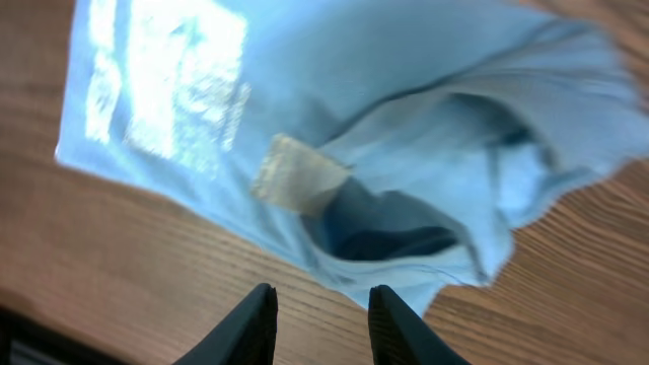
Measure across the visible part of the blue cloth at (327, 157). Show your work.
Physical size ≈ 33.9 cm
Edges: (56, 157), (635, 157)
Size in the image = 635 - 56 = 579 px
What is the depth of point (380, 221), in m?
0.188
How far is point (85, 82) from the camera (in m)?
0.194
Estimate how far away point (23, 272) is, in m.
0.257
